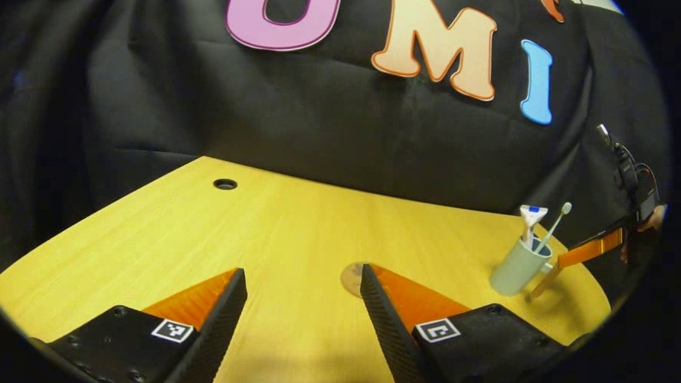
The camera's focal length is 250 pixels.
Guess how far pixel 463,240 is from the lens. Approx. 45.5 cm
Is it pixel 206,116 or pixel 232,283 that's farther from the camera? Pixel 206,116
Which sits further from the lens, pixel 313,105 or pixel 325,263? Pixel 313,105
